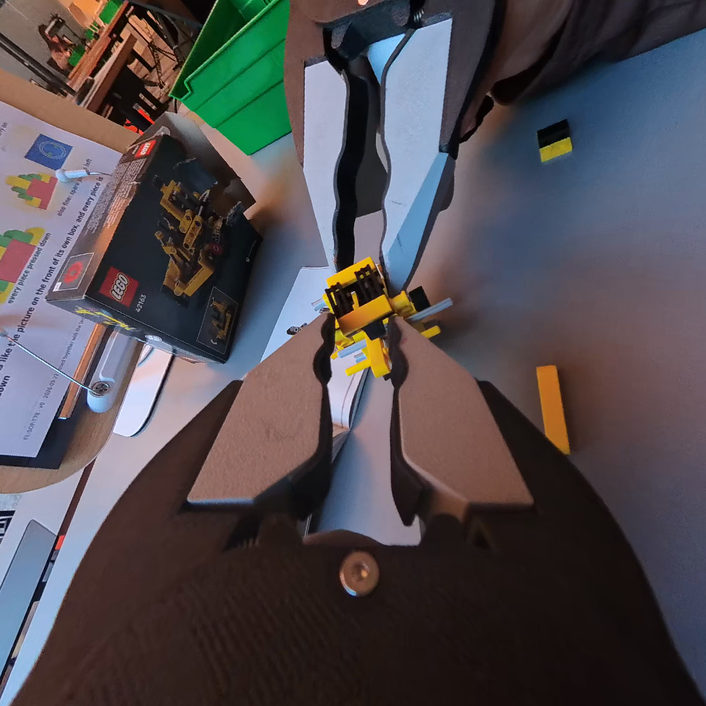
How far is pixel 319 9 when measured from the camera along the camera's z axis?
129 millimetres

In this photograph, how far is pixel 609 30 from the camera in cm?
16.6

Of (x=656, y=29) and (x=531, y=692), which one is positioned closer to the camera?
(x=531, y=692)

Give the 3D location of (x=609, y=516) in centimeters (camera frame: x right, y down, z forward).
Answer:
(4.9, 3.1, 6.0)

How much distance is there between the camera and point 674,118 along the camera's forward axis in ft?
0.523

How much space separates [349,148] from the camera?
0.145 metres

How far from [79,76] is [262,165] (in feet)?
11.774

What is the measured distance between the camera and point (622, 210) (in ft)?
0.521

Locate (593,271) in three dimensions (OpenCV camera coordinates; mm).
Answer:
(121, -41, 157)

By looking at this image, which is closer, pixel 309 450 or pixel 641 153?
pixel 309 450

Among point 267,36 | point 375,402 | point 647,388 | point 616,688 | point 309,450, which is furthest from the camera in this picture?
point 267,36

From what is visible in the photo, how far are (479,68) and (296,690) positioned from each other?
0.162 meters

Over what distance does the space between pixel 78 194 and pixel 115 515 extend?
1.171 ft

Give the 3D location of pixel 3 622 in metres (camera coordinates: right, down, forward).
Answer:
(-0.368, 0.284, 0.362)

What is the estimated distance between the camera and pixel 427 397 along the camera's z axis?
8.8cm

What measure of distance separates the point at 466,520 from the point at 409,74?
0.485 ft

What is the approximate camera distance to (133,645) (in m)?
0.045

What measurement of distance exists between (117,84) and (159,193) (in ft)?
6.938

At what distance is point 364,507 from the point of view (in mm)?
182

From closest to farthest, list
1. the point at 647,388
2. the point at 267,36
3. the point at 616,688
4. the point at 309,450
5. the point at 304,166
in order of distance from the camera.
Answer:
the point at 616,688 < the point at 309,450 < the point at 647,388 < the point at 304,166 < the point at 267,36

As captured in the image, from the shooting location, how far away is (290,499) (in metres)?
0.069

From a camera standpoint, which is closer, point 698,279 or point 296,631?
point 296,631

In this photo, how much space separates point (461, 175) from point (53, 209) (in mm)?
341
